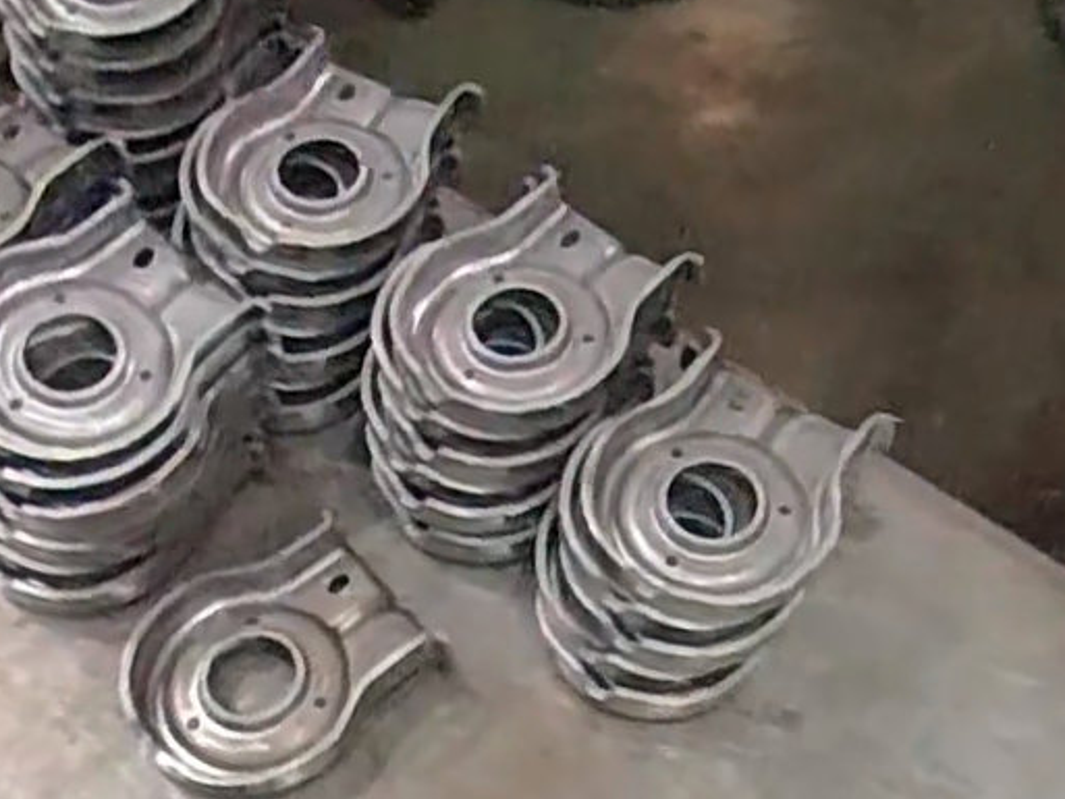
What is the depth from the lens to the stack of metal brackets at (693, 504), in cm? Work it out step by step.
Edges: (765, 387), (596, 707)
Actual span parallel to the image plane ≈ 15.8 cm
Span in the image = √((765 - 596)² + (707 - 387)²) = 362 px
Focal length ≈ 1320 px
Depth = focal length × actual span / span in the image = 1320 × 15.8 / 362 = 57.6 cm
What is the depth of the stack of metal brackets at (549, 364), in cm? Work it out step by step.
Edges: (590, 220), (406, 536)
Actual span parallel to the image plane ≈ 16.8 cm
Span in the image = √((590 - 406)² + (536 - 220)²) = 366 px
Depth = focal length × actual span / span in the image = 1320 × 16.8 / 366 = 60.6 cm
